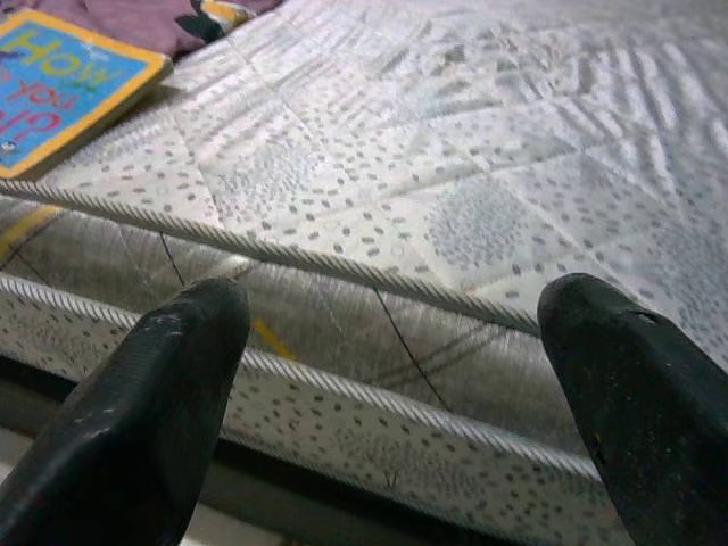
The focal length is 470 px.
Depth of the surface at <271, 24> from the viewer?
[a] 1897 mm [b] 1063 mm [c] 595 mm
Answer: [c] 595 mm
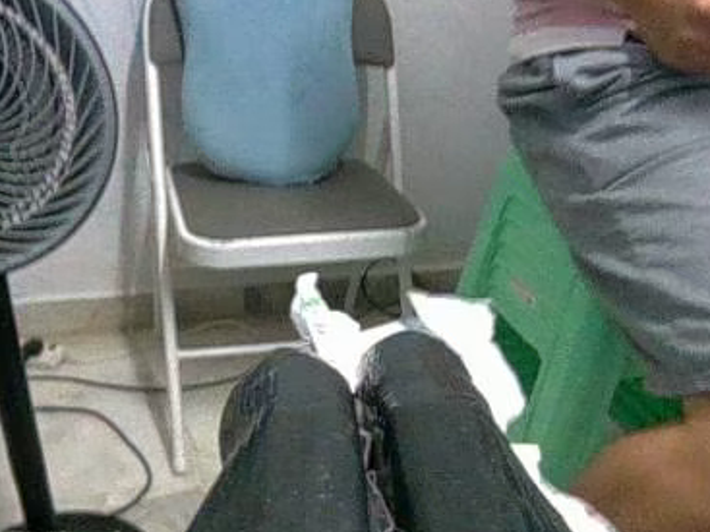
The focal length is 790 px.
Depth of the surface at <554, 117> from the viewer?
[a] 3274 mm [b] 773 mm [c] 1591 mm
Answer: [b] 773 mm
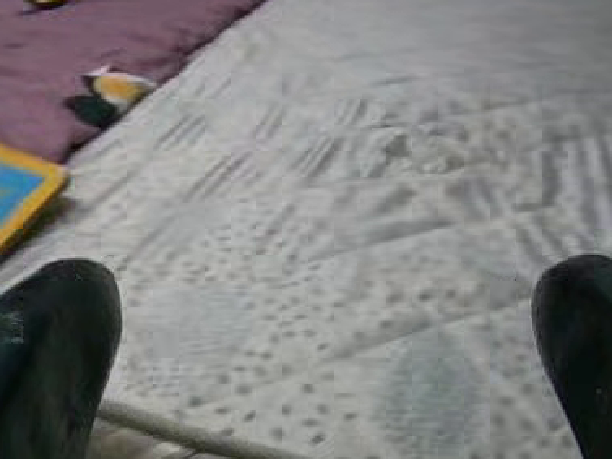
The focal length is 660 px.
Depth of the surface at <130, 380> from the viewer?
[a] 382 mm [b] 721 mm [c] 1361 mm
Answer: [a] 382 mm
